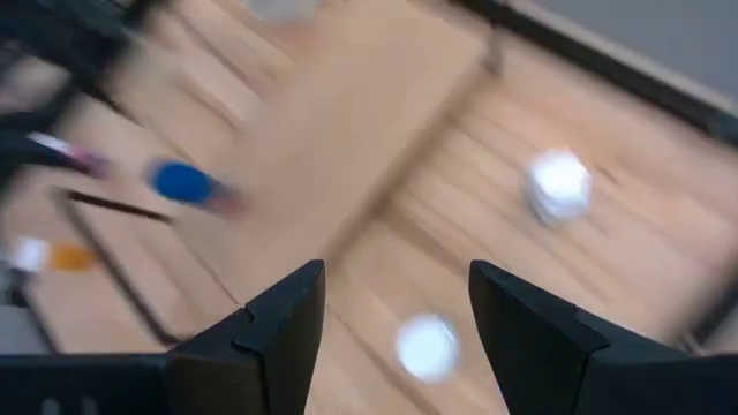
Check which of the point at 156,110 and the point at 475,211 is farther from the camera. point at 156,110
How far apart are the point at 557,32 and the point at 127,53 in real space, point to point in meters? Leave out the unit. 0.672
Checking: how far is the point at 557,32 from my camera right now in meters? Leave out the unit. 0.416
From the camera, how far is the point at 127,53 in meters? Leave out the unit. 0.645
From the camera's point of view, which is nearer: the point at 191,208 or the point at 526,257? point at 526,257
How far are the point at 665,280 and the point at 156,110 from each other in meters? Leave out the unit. 0.703
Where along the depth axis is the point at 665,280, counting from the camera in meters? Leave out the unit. 0.350
